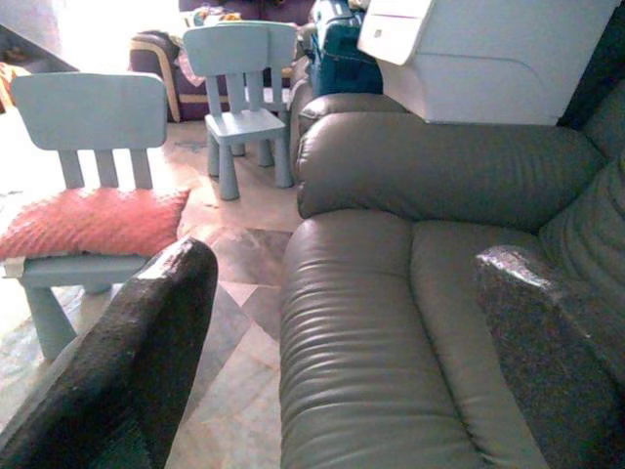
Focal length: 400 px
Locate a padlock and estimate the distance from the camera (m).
Not in frame
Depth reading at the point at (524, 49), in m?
About 0.800m
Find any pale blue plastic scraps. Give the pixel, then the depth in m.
Not in this picture
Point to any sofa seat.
(392, 323)
